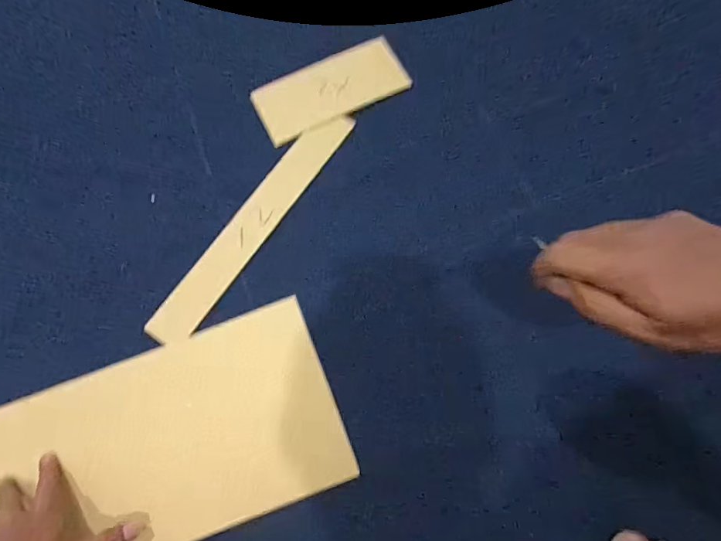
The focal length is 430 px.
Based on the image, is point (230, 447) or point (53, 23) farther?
point (53, 23)

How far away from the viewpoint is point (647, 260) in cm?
27.7

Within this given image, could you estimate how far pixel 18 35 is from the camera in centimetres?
59.8

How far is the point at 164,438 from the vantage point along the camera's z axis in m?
0.486

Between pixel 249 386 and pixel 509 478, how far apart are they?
0.315 meters

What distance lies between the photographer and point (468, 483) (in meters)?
0.510

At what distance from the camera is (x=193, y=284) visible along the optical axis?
1.687ft

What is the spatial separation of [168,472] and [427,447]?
0.991 ft

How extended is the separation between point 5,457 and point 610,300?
1.984 feet

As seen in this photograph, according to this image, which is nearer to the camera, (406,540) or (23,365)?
(406,540)

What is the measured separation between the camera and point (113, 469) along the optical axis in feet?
1.543

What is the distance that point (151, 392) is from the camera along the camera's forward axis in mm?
497

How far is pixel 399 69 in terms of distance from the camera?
0.603m

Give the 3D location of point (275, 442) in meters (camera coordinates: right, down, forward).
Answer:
(-0.097, 0.194, 0.484)

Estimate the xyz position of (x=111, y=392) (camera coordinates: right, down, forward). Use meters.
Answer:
(-0.293, 0.143, 0.492)

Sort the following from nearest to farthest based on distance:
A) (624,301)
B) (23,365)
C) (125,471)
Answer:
(624,301) < (125,471) < (23,365)

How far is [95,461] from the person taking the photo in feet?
1.545

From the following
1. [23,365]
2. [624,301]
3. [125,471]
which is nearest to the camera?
[624,301]

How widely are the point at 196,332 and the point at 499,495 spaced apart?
396 millimetres

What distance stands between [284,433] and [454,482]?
208mm

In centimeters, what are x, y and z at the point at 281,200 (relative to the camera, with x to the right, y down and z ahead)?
(-10.3, -9.0, 55.4)

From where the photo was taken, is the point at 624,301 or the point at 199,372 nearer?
the point at 624,301

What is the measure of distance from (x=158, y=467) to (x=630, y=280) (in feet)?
1.608
